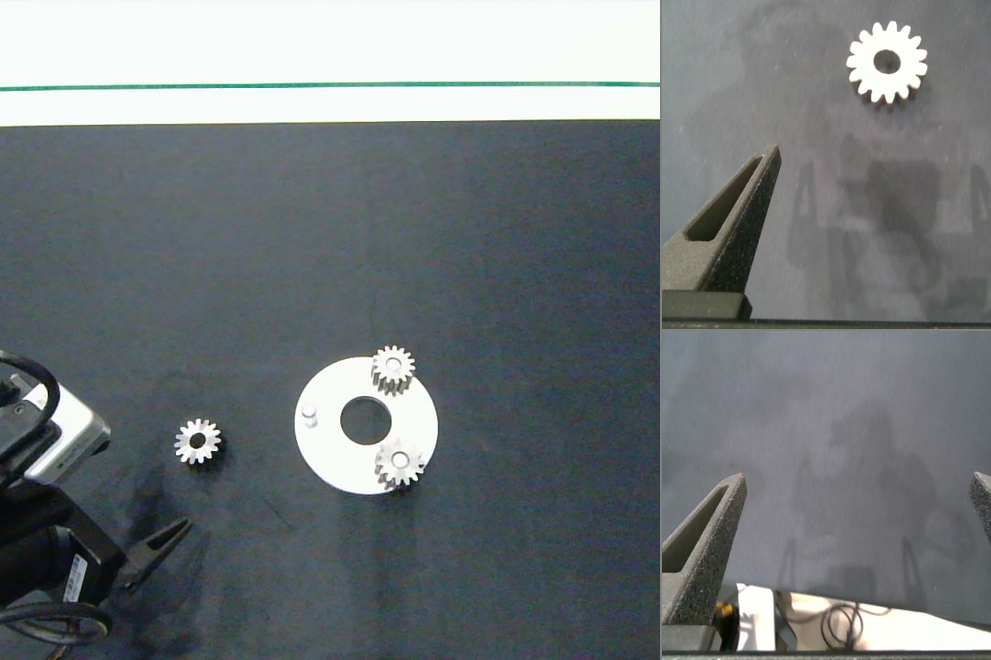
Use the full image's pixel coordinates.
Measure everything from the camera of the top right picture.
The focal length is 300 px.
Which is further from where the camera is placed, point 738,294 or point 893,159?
point 893,159

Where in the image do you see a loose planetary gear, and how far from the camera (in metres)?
(887, 62), 0.160 metres

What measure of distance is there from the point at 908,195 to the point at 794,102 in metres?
0.089

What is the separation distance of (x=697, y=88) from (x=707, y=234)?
132 millimetres

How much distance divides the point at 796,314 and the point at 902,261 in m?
0.071

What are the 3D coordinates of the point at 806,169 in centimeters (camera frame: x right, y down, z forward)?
(-1.1, 0.3, 18.2)

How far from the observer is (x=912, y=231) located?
171 millimetres

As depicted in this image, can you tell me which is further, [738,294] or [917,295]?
[917,295]

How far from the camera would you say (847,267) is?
6.96 inches

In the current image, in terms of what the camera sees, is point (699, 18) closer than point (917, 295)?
No

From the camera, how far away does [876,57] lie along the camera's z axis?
15.6 centimetres

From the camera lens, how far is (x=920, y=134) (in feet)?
0.564

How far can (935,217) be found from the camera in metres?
0.169

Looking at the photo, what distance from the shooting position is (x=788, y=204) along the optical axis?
18.3 centimetres

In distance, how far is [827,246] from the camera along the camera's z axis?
0.587ft

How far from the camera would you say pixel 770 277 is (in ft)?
0.603

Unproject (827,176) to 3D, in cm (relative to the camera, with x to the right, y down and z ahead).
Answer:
(0.1, 0.7, 18.0)

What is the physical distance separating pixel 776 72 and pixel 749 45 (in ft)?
0.080
